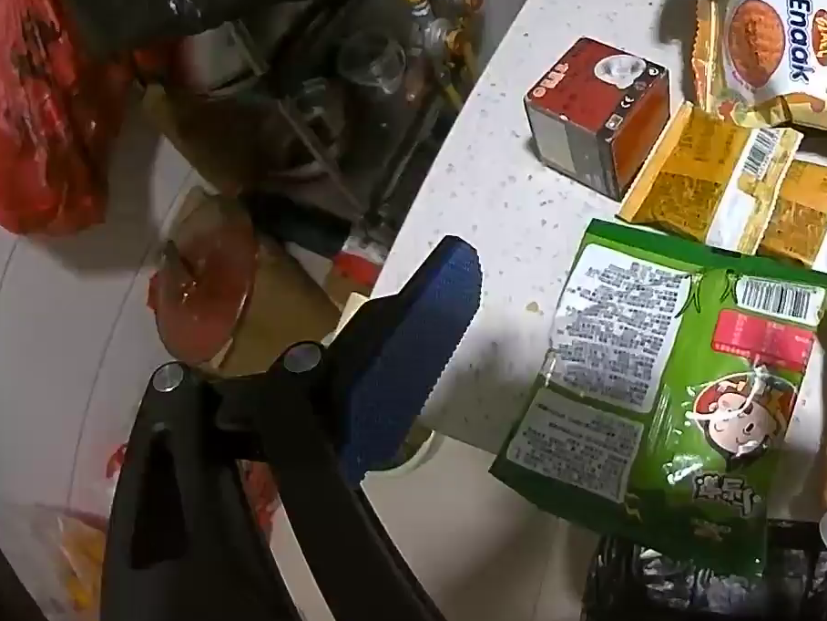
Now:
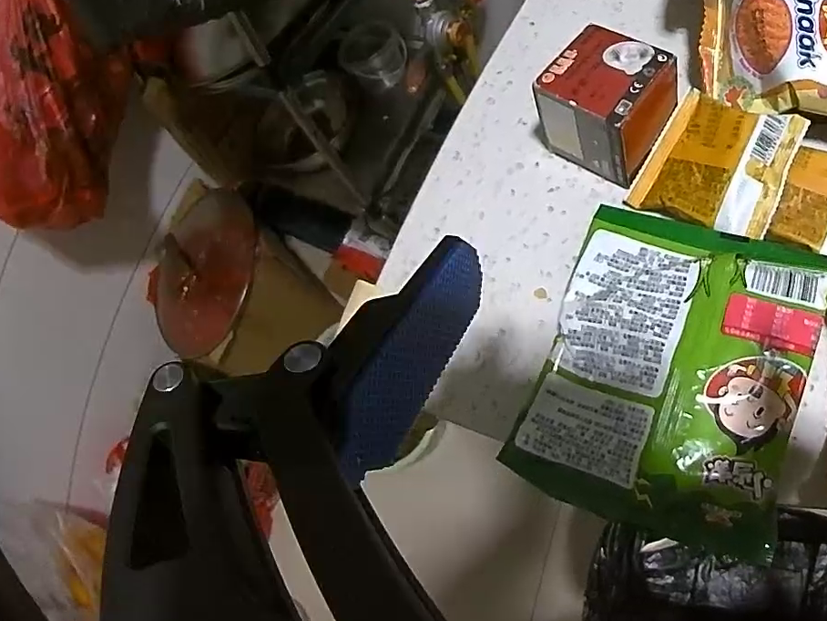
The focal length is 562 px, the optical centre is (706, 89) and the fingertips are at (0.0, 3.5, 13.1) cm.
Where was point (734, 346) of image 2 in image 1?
[724, 362]
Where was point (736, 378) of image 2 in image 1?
[726, 395]
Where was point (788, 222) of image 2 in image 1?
[780, 236]
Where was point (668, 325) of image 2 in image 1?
[659, 341]
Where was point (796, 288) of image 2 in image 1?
[788, 304]
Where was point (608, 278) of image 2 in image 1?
[600, 293]
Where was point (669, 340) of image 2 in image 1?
[659, 356]
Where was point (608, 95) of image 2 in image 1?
[599, 109]
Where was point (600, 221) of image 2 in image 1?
[592, 235]
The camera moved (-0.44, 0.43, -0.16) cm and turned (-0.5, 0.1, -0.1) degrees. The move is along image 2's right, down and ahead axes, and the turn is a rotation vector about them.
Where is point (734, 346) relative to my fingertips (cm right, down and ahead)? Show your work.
Same point in image 1: (724, 362)
Lens distortion: significant, but it mostly cancels in the depth
Corrected for the turn = (724, 362) rotated by (0.5, -0.1, 0.1) degrees = (722, 356)
Disparity in x = 722 − 734 = -12 px
Pixels from centre = 722 − 706 = 16 px
Depth = (focal length × move right − pixels from centre × move ahead) / disparity = (562 × (-0.44) − 16 × (-0.16)) / (-12) = (-247.28 − (-2.56)) / (-12) = -244.72 / (-12) = 20.4 cm
Right of the camera ≈ 1.1 cm
Down from the camera ≈ 10.0 cm
From the fingertips = (right, down, depth) − fingertips = (1.1, 10.0, 20.4) − (0.0, 3.5, 13.1) = (1.1, 6.5, 7.3) cm
Would closing now pinch that exact spot? no
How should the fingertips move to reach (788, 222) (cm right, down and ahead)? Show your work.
Same point in image 1: (780, 236)
Lens distortion: small
Corrected for the turn = (780, 236) rotated by (0.5, -0.1, 0.1) degrees = (779, 231)
Disparity in x = 779 − 788 = -9 px, too small to triangulate
Depth by eye ≈ 24.3 cm
Right of the camera ≈ 3.6 cm
Down from the camera ≈ 5.9 cm
From the fingertips = (right, down, depth) − fingertips = (3.6, 5.9, 24.3) − (0.0, 3.5, 13.1) = (3.6, 2.4, 11.2) cm
Would closing now pinch that exact spot? no
